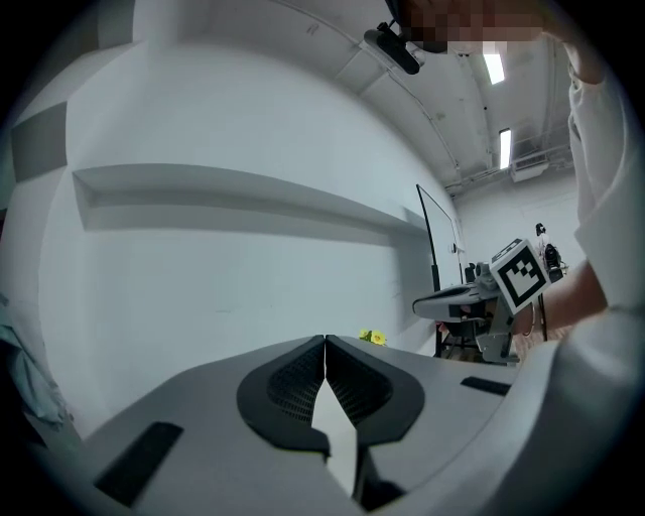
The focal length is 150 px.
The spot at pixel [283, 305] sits 0.582 m from the camera.
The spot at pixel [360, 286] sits 0.837 m from the camera.
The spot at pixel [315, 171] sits 0.595 m from the camera.
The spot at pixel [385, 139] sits 1.245 m from the camera.
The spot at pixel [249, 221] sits 0.563 m from the camera.
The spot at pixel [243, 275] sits 0.519 m from the camera.
